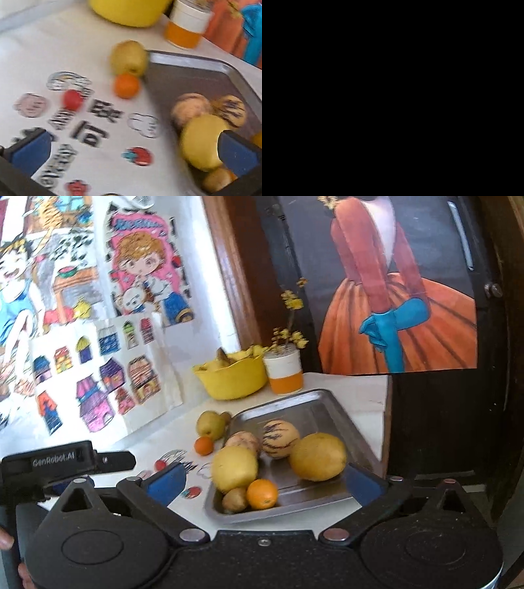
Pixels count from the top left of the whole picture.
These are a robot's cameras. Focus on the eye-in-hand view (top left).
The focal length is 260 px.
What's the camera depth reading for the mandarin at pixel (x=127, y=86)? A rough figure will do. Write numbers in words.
Thirty-two centimetres

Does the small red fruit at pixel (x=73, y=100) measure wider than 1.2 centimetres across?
Yes

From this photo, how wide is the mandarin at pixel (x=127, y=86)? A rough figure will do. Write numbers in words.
Three centimetres

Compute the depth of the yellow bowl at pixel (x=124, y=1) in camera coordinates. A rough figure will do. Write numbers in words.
Forty-eight centimetres

